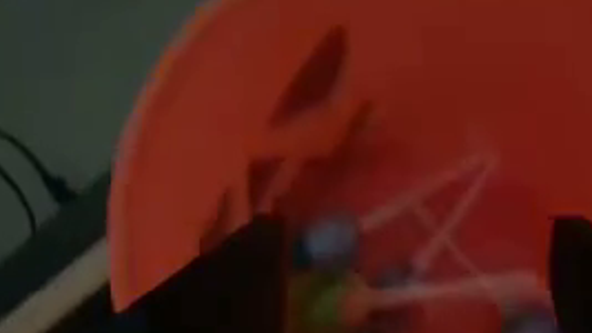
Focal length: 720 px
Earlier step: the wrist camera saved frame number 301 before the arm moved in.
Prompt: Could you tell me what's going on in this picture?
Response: A dim, blurry close-up shows dark gripper fingers in front of a rounded orange-red container, with thin pale sticks and small colourful blobs that look like lollipops.

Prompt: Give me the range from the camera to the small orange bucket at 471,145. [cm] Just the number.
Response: 23.7

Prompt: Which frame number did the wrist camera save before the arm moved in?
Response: It saved frame number 301.

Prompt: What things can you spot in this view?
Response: orange-red container, pale sticks, colourful blobs, black gripper fingers, dark cables

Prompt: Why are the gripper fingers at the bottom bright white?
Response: They aren't white; the gripper fingers are black.

